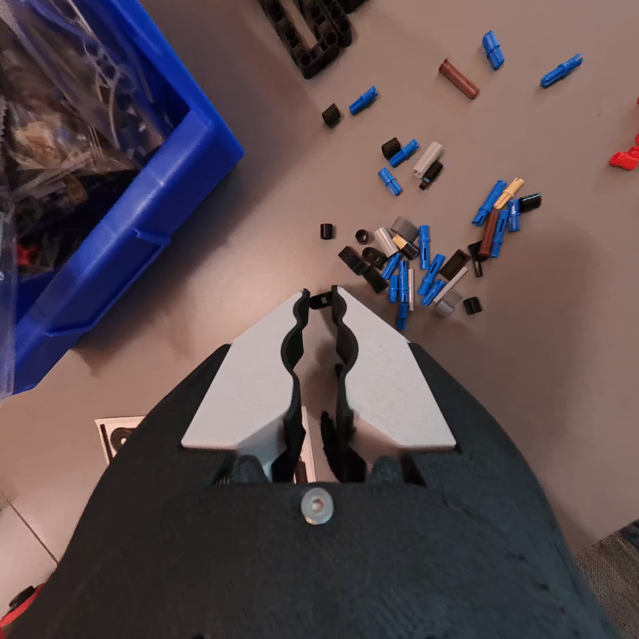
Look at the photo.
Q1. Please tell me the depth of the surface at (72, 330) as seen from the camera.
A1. 0.152 m

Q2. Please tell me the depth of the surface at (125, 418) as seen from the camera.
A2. 0.198 m

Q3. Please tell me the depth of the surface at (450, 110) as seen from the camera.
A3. 0.144 m

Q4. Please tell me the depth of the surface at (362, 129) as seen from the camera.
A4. 0.152 m

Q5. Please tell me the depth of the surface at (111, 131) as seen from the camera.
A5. 0.112 m

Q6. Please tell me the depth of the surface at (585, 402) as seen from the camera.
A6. 0.146 m

